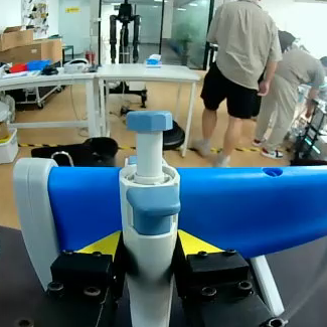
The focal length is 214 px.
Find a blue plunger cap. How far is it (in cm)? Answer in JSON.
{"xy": [150, 121], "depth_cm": 8.5}
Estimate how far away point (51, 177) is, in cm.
10.4
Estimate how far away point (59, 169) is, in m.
0.110
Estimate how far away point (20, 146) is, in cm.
194.7
